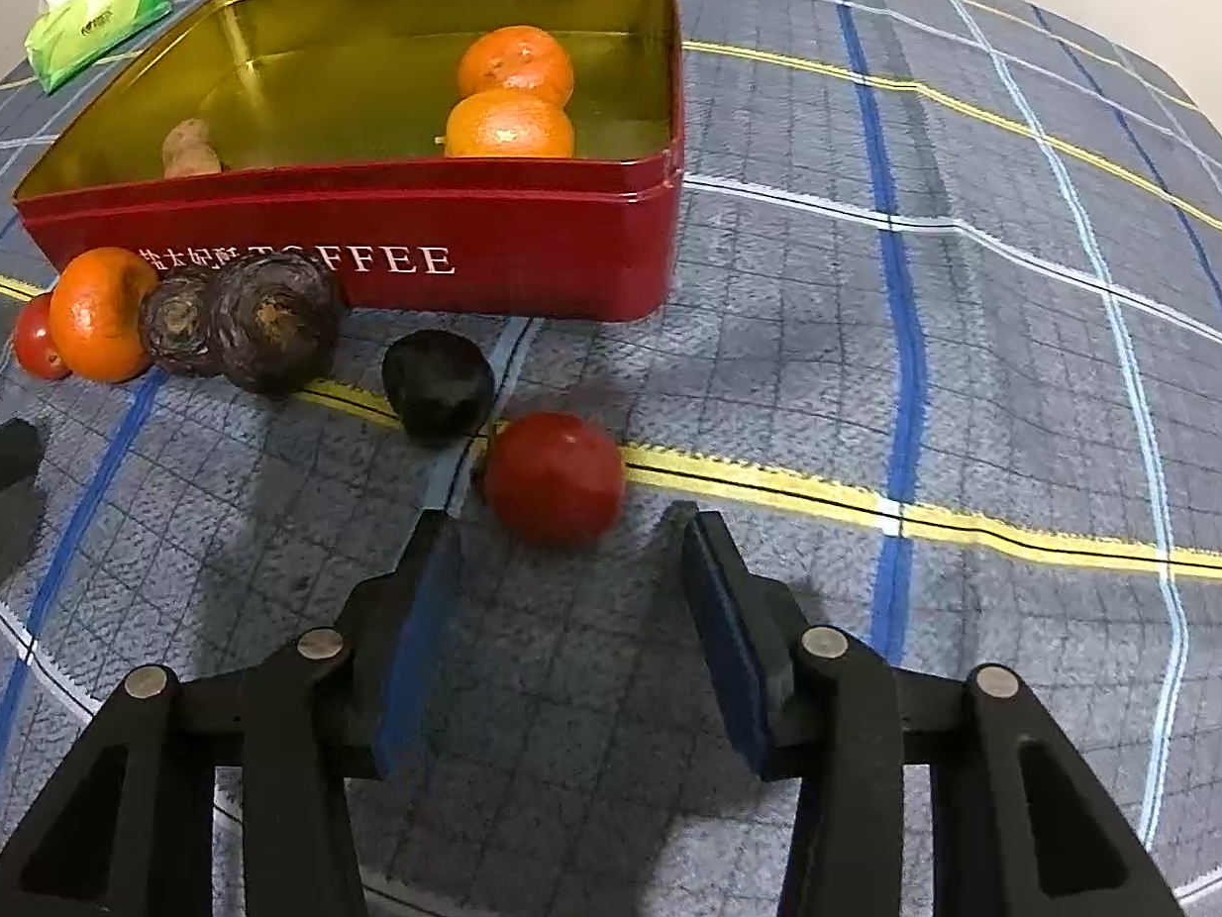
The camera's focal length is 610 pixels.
Not the length, the width: how wide is the red tomato at <555, 478>? Roughly is fine.
About 30 millimetres.
